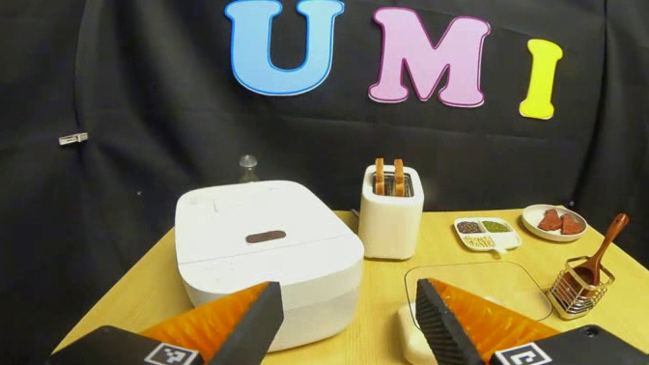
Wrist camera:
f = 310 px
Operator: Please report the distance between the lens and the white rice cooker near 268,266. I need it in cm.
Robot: 30
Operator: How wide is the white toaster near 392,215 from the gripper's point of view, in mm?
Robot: 122
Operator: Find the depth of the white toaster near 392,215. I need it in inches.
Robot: 22
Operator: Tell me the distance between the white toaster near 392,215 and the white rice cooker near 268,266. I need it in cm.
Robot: 32
